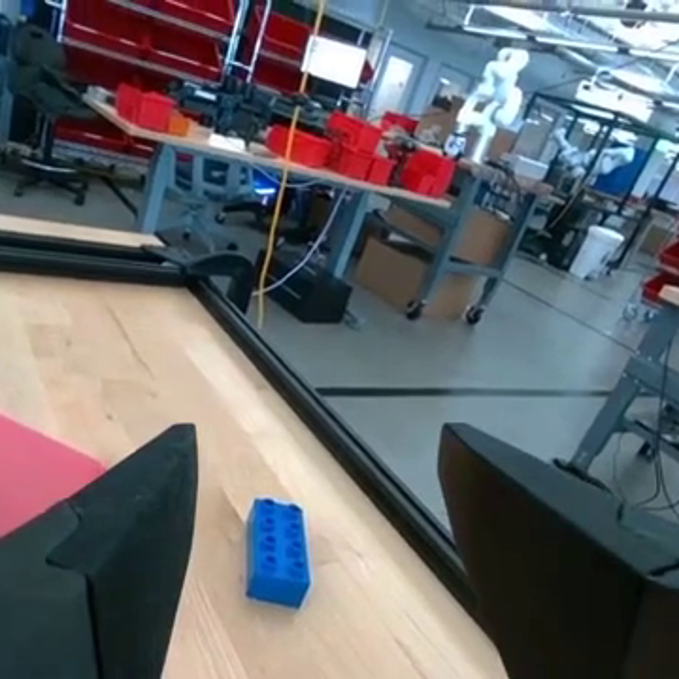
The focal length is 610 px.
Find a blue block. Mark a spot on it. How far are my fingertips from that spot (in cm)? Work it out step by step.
Where the fingertips would meet: at (319, 447), depth ≈ 10.9 cm
Blue block: at (280, 563), depth ≈ 33.9 cm
Forward = object depth - fingertip depth = 33.9 - 10.9 = 23.0 cm
Right of the fingertips ≈ 0.1 cm
Down from the fingertips ≈ 10.3 cm
Straight-line distance = √(forward² + right² + down²) = √(23.0² + 0.1² + 10.3²) = 25.2 cm
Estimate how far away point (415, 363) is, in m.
3.14
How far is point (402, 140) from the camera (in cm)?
303.2
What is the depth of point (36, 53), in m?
3.45
